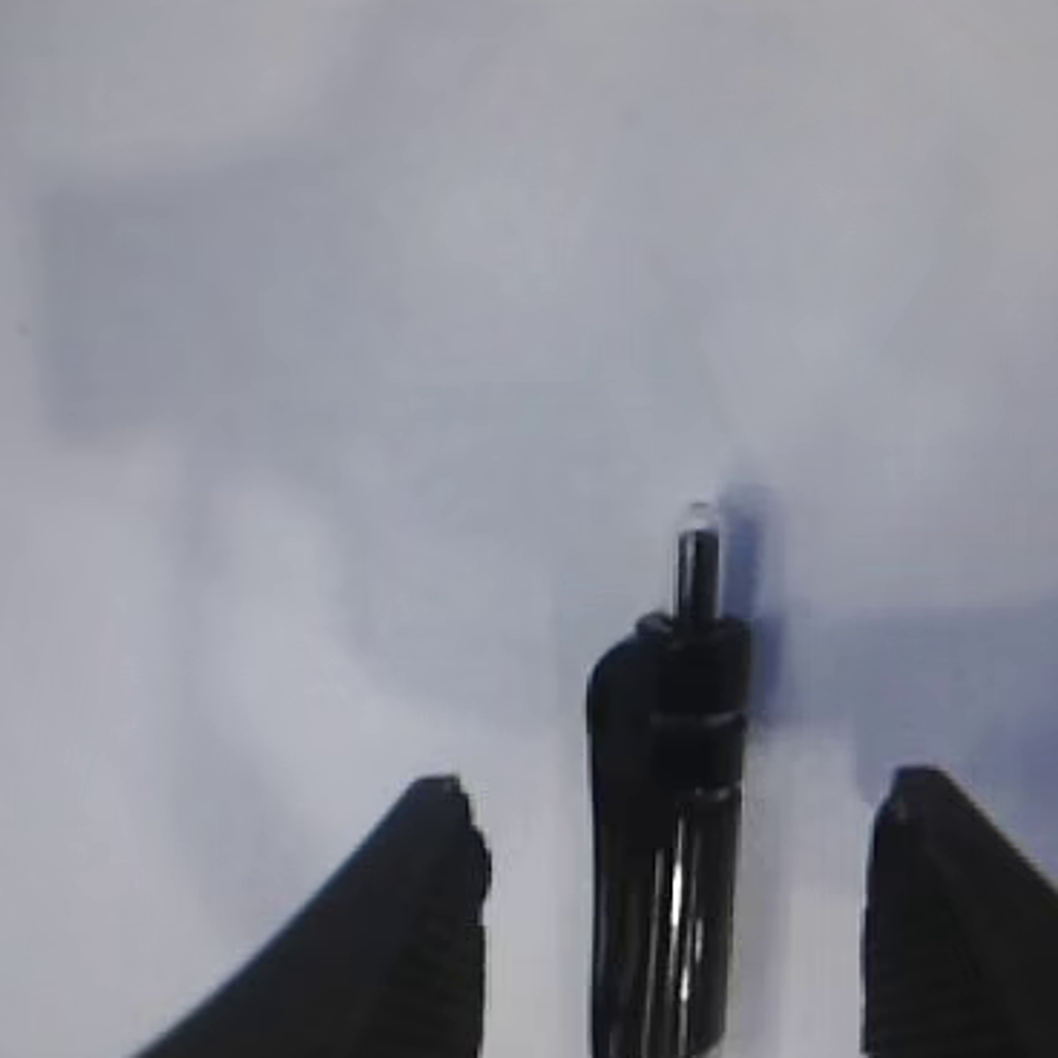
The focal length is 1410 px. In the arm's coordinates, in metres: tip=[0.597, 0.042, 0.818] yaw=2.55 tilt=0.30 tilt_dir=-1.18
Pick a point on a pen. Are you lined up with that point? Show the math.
Pen: at (668, 694)
Spot straight below the gripper: (693, 754)
Gap right in the picture ~ -0.003 m
Gap up in the picture ~ 0.006 m
Picture right, in the arm's axes = (cos(yaw), sin(yaw)) = (cos(2.55), sin(2.55)) = (-0.830, 0.558)
Picture up, in the arm's axes = (-sin(yaw), cos(yaw)) = (-0.558, -0.830)
Move = gap right * picture right + gap up * picture up = -0.003 * (-0.830, 0.558) + 0.006 * (-0.558, -0.830) = (-0.001, -0.007) m
Goal = tip + move = (0.597, 0.042) + (-0.001, -0.007) = (0.596, 0.035) m
Distance to move = sqrt((-0.001)**2 + (-0.007)**2) = 0.007 m
Lined up (within 0.02 m)? 0.007 < 0.02, so yes
